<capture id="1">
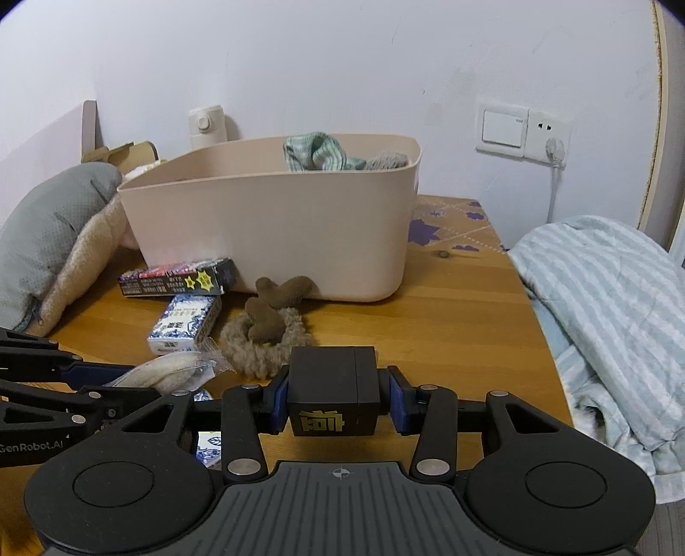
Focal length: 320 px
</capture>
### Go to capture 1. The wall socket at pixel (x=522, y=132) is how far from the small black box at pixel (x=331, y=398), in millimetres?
518 millimeters

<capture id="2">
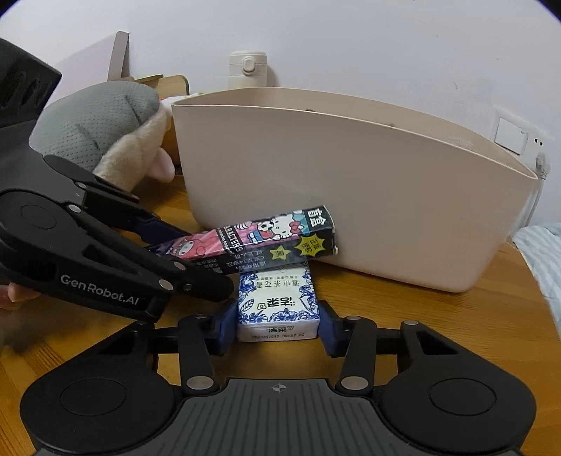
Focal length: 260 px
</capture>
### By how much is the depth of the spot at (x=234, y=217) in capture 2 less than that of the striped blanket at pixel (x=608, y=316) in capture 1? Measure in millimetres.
33 millimeters

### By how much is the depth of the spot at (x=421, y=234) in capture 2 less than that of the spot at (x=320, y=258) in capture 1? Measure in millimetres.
87 millimeters

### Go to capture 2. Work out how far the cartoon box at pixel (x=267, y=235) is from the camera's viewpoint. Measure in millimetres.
161 millimeters

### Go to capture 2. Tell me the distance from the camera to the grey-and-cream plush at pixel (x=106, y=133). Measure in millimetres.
199 millimeters

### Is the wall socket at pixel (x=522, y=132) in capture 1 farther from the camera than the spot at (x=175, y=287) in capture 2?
yes

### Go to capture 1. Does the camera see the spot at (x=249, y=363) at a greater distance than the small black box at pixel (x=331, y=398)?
yes

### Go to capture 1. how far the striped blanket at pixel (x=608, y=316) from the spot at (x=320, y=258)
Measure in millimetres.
291 millimeters

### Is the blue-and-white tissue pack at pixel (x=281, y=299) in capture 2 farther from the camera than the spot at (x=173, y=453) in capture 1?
yes

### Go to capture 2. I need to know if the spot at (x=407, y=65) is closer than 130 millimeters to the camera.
no

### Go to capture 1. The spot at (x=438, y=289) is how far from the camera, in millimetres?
290 millimeters

